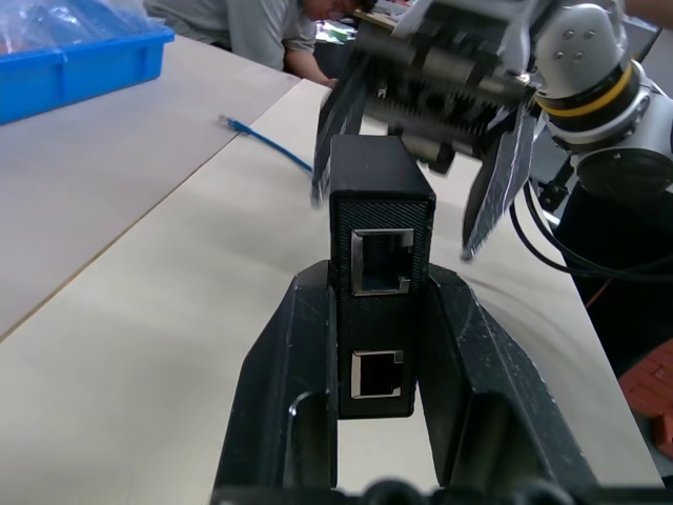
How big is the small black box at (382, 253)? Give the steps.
True size ≈ 6.6 cm
Edge pixels: (382, 137), (382, 416)
Size in the image = 416 - 137 = 279 px
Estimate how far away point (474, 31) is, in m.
0.157
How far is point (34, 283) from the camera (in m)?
0.245
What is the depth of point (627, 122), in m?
0.271
